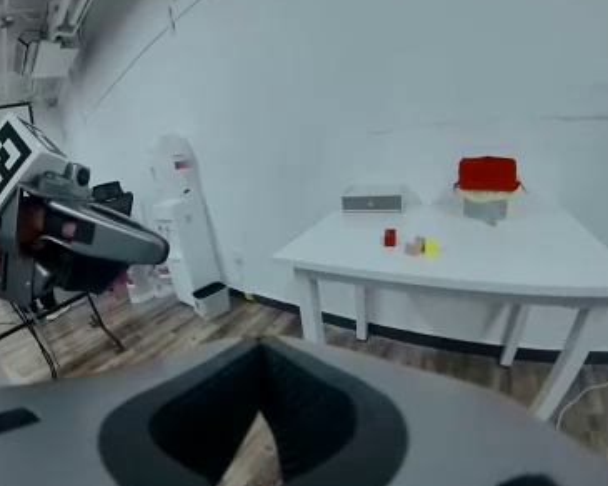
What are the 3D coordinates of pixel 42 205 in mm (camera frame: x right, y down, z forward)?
(-206, -25, 134)

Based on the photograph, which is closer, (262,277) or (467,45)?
(467,45)

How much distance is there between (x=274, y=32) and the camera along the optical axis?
977 millimetres

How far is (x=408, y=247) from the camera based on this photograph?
0.62m

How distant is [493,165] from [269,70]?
1.05 metres

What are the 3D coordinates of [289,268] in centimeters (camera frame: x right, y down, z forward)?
(-8.8, 15.7, 151.8)

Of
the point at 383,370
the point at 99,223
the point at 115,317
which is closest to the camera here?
the point at 383,370

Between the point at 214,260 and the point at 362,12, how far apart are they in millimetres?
1743

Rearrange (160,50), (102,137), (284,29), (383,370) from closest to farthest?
(383,370), (284,29), (160,50), (102,137)

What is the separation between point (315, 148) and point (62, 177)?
1.09 metres

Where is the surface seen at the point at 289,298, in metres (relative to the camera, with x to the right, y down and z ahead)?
(-0.092, 0.359, 1.610)

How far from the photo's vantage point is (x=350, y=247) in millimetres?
719

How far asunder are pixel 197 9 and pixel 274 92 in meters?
0.84

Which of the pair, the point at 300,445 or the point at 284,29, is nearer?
the point at 300,445

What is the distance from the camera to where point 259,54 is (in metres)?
1.06

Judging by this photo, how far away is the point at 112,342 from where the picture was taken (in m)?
1.42

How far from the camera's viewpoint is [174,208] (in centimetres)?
150.0

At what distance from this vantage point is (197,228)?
166.0 cm

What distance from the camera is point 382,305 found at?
1.29m

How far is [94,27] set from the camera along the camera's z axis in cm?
161.3

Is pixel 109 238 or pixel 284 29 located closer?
pixel 109 238

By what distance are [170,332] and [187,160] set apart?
1204mm

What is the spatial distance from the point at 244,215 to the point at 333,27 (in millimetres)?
1130
